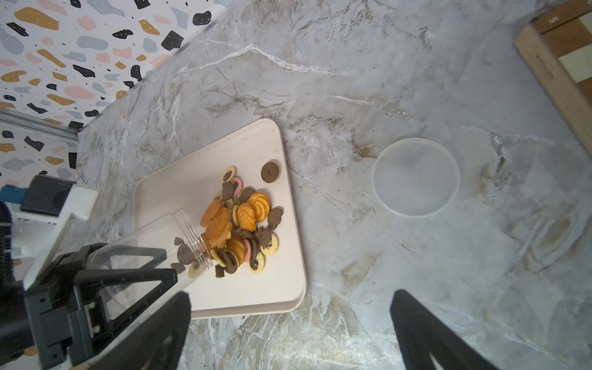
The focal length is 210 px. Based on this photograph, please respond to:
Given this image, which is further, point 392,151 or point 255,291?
point 255,291

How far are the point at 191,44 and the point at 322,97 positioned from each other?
0.379m

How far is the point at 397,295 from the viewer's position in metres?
0.092

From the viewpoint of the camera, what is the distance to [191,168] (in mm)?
407

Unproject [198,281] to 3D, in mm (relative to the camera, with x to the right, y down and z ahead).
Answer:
(-160, 157, 357)

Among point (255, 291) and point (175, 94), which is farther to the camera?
point (175, 94)

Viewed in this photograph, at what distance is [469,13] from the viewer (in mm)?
242

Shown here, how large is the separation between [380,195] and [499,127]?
0.433 feet

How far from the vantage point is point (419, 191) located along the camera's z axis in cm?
23.5

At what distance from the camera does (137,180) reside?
1.611 feet

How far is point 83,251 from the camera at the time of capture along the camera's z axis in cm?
22.8

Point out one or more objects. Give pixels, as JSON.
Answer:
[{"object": "tilted jar", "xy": [153, 243]}]

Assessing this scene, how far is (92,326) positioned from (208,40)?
19.40 inches

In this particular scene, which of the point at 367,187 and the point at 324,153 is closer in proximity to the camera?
the point at 367,187

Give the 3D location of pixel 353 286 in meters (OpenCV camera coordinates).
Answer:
(0.075, 0.117, 0.251)

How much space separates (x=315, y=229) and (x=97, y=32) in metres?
0.632

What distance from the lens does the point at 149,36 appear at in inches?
19.60

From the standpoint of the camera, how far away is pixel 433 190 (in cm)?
23.0
